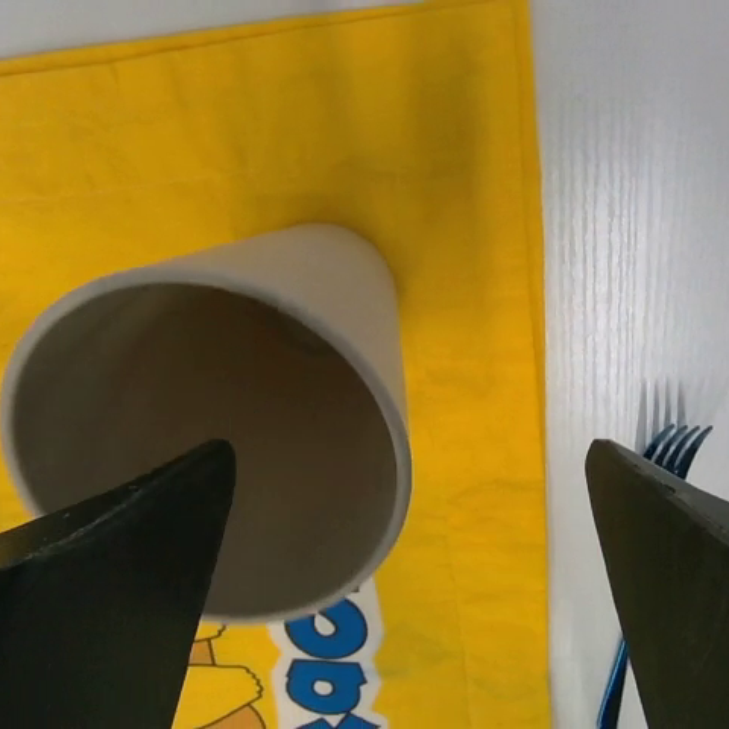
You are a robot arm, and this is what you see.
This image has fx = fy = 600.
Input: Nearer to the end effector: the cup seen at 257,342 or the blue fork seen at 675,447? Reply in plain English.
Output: Looks like the cup.
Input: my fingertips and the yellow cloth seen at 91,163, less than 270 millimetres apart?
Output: yep
